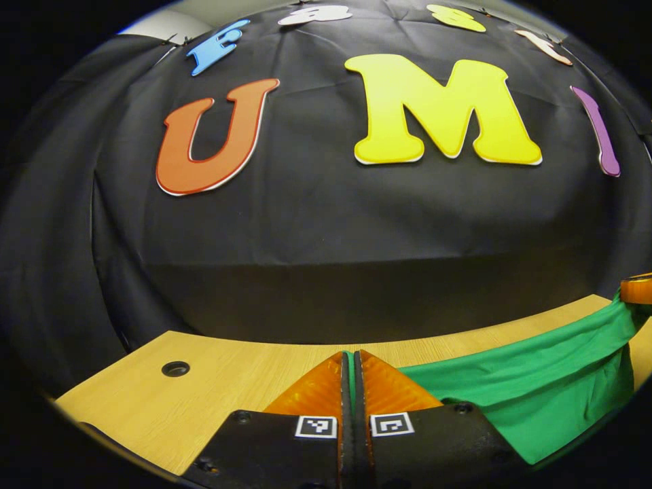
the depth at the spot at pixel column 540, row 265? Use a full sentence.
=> Along the camera's viewing axis, the spot at pixel column 540, row 265 is 235 mm out.
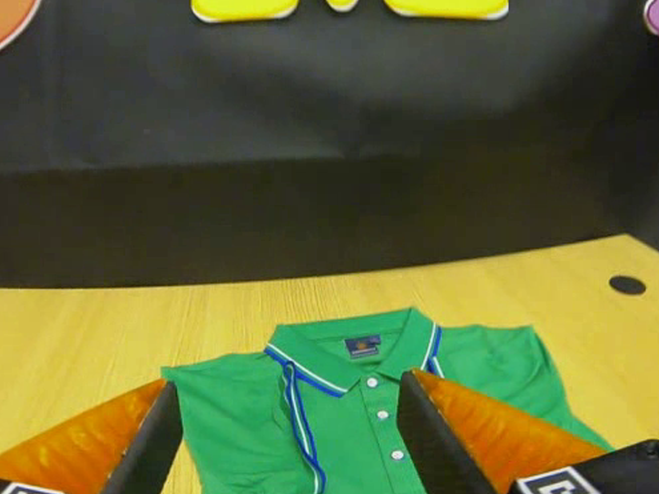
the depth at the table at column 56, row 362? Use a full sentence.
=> Along the camera's viewing axis, the table at column 56, row 362 is 369 mm out.
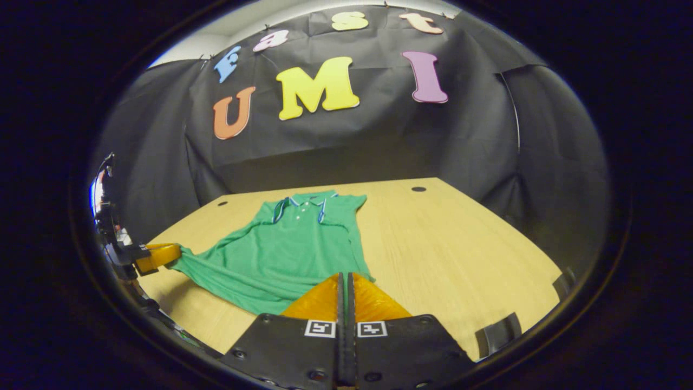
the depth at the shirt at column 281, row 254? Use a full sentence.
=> Along the camera's viewing axis, the shirt at column 281, row 254 is 266 mm out.
